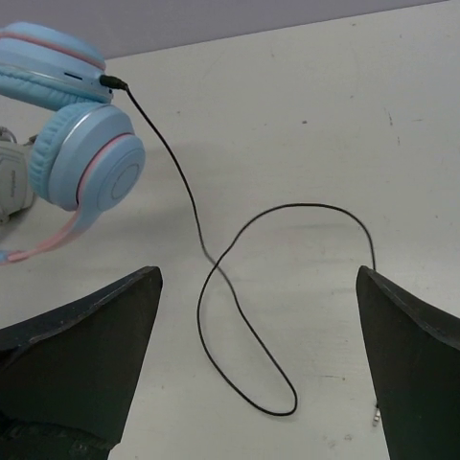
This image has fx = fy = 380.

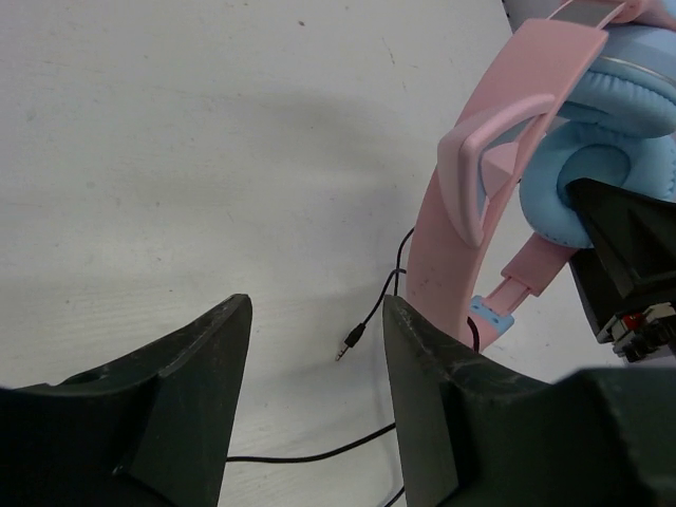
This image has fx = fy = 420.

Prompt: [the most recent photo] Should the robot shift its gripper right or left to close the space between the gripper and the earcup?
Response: right

